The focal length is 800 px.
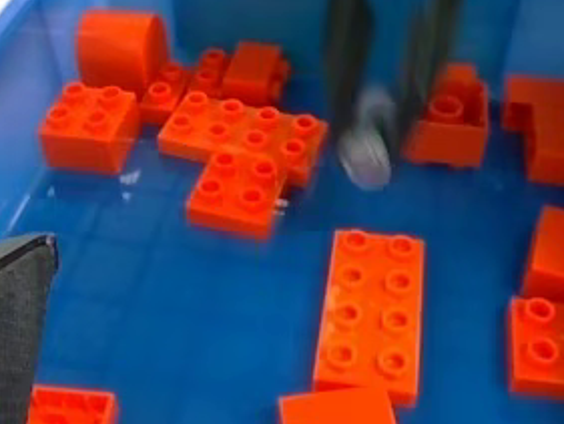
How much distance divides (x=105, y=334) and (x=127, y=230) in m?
0.05

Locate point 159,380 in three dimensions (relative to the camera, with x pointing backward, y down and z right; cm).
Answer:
(-24.1, 5.2, -3.8)

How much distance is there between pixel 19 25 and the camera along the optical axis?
285mm

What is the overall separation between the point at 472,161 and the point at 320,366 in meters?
0.11

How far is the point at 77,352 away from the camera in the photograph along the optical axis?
0.813ft

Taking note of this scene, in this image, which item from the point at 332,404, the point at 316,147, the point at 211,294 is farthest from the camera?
the point at 316,147

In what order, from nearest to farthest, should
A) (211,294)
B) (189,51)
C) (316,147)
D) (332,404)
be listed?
(332,404) → (211,294) → (316,147) → (189,51)

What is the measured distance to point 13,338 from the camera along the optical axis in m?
0.08

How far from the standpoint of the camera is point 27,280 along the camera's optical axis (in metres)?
0.09

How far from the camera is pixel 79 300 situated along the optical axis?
26.3 centimetres

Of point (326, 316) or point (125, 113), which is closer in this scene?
point (326, 316)

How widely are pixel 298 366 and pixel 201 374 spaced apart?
0.03 meters

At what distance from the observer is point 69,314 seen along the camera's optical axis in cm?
25.9

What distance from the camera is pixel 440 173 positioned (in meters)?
0.30

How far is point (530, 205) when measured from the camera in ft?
0.95

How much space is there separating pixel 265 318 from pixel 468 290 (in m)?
0.07

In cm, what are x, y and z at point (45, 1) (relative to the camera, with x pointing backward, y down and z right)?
(-30.1, -8.1, -9.2)

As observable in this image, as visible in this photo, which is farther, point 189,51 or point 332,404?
point 189,51

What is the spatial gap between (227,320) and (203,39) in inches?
5.69

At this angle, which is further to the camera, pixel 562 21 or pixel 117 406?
pixel 562 21

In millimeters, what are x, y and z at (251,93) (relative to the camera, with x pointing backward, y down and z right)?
(-322, -48, -13)

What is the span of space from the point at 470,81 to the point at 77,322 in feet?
0.58

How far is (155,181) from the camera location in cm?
30.2
